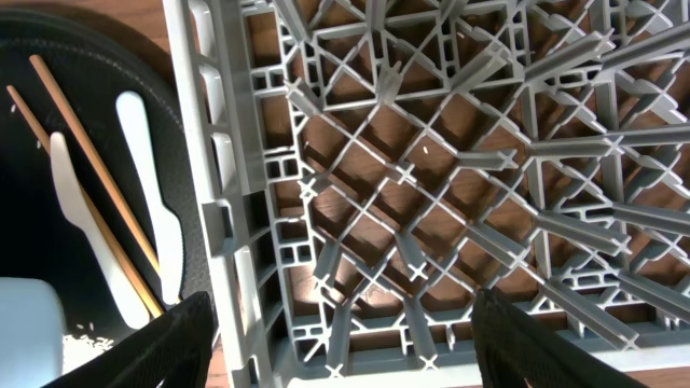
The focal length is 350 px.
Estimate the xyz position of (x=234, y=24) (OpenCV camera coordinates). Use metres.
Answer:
(-0.074, -0.116, 0.241)

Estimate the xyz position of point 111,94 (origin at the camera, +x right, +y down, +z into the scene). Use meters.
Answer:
(-0.186, -0.079, 0.280)

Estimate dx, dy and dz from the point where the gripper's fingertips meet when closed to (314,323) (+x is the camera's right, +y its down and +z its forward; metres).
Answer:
(-0.022, 0.070, 0.183)

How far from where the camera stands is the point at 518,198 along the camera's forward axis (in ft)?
0.824

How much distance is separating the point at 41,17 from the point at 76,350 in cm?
27.7

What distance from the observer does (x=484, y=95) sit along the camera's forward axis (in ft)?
0.850

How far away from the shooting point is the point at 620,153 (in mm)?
247

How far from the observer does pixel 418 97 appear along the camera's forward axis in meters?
0.255

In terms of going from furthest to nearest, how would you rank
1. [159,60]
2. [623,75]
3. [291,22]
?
[159,60] > [623,75] > [291,22]

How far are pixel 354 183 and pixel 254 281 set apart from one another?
10.6cm

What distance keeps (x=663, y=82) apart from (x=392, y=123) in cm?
18.6

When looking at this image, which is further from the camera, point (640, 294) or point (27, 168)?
point (27, 168)

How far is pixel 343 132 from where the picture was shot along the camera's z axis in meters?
0.261

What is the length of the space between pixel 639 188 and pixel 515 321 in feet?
0.805

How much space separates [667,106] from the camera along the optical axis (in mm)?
241

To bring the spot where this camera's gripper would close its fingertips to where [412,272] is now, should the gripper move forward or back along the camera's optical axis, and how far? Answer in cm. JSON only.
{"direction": "forward", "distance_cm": 9.6}

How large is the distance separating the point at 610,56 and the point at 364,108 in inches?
6.64

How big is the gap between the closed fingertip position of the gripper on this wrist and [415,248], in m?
0.132

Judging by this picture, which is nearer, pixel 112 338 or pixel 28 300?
pixel 28 300

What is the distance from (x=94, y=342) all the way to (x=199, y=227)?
14.6 centimetres

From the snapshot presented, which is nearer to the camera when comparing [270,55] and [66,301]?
[270,55]

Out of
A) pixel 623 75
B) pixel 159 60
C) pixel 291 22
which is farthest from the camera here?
pixel 159 60

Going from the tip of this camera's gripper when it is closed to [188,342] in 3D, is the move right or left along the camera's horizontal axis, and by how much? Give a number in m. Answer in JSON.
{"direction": "left", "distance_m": 0.037}

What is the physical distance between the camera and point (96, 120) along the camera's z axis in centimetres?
28.3

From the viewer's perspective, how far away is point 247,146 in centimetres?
23.8

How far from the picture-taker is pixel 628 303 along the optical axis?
0.260 meters

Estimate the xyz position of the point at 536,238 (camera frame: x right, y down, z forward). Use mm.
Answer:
(147, 35, 263)
